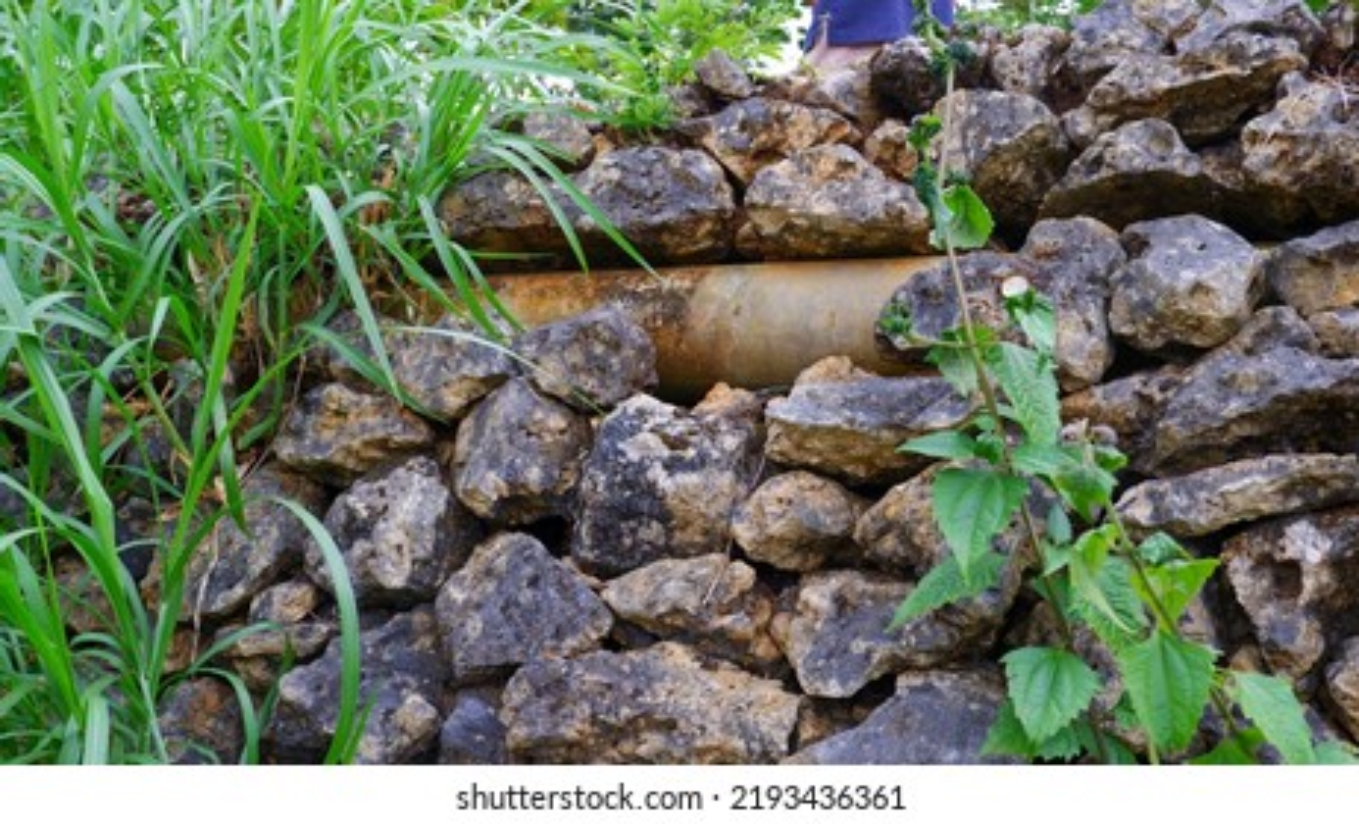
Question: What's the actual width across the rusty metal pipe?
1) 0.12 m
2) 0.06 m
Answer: 1)

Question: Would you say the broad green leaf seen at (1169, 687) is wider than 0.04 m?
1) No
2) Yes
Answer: 2)

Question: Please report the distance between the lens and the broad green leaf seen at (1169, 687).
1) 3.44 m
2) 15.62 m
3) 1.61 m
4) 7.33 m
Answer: 3)

